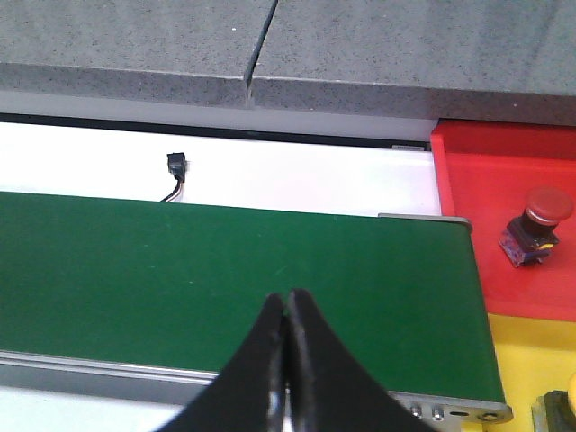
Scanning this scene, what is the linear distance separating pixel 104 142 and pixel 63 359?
0.329 metres

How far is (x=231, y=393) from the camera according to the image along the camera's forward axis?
70 millimetres

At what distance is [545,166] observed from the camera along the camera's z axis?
0.522m

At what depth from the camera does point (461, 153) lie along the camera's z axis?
1.768 feet

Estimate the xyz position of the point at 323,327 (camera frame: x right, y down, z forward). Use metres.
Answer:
(0.008, 0.025, 0.092)

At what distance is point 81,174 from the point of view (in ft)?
1.743

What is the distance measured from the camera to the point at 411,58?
51.2 cm

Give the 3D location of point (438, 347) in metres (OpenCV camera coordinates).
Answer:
(0.105, 0.098, 0.306)

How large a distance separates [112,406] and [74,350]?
0.072 m

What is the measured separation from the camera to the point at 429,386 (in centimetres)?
28.9

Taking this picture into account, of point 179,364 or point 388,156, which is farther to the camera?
point 388,156

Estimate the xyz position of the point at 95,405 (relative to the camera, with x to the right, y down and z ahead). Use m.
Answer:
(-0.150, 0.158, 0.354)

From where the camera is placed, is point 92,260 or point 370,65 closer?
point 92,260

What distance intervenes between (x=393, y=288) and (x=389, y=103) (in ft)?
0.779

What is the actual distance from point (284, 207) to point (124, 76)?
23.7 cm

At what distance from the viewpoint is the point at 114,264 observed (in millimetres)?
358

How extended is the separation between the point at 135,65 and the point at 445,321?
1.380ft

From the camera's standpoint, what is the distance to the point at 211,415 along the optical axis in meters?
0.064

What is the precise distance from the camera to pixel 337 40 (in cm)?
54.4

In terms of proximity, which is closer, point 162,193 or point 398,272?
point 398,272

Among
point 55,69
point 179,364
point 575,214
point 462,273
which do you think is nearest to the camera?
point 179,364

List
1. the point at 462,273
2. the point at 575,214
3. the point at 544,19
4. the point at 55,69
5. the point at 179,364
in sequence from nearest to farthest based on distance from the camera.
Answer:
1. the point at 179,364
2. the point at 462,273
3. the point at 575,214
4. the point at 55,69
5. the point at 544,19

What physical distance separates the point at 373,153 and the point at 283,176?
117 mm
